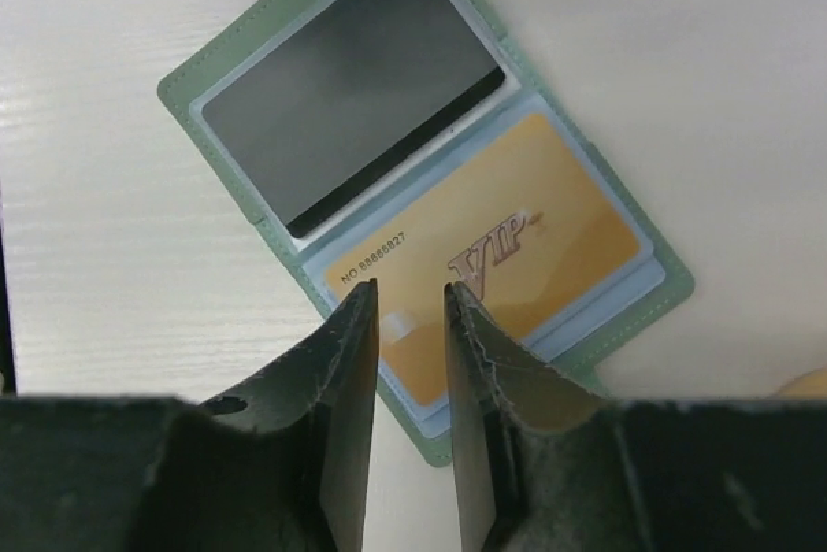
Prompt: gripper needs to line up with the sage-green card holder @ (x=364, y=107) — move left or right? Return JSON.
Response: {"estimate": "left"}

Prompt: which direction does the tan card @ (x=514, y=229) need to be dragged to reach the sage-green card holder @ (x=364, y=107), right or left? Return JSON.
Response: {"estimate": "left"}

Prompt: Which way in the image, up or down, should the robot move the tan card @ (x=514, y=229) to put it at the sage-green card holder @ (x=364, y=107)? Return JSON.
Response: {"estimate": "up"}

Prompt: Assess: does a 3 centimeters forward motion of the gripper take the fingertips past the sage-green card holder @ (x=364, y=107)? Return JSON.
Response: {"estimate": false}

